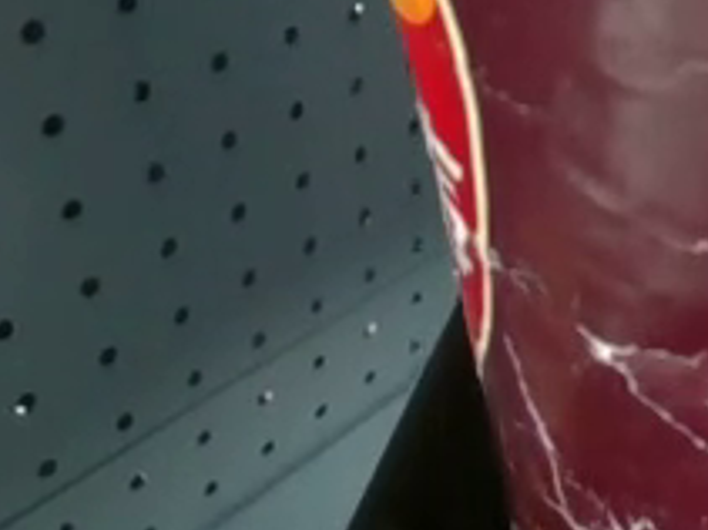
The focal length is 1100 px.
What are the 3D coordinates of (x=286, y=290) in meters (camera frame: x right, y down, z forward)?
(-0.020, 0.008, 0.378)

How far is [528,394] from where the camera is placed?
0.062 metres

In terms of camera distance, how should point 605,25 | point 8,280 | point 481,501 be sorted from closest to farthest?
point 605,25, point 481,501, point 8,280

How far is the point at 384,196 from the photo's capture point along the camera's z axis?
0.396 m

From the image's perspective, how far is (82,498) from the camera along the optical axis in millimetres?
345

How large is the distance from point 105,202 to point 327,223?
0.283 ft

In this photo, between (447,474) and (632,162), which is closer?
(632,162)

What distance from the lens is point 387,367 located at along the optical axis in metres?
0.435

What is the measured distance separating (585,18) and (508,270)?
0.016 meters

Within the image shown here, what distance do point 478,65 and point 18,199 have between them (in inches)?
10.05

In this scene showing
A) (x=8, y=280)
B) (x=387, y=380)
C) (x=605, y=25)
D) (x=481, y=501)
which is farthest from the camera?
(x=387, y=380)

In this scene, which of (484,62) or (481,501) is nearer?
(484,62)

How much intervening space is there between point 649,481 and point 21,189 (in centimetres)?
25.4

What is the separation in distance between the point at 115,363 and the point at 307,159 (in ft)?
0.275

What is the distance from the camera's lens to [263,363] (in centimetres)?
38.3

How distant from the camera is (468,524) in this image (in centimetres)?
8.3

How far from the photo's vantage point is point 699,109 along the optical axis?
0.045 meters

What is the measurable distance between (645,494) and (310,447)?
36.2 centimetres

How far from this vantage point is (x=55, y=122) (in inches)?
11.61

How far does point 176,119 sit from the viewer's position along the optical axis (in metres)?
0.318

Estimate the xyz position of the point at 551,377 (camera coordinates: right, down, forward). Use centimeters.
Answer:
(1.1, 0.6, 5.9)

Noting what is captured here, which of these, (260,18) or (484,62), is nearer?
(484,62)

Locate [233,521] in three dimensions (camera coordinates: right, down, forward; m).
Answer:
(-0.039, 0.088, 0.398)
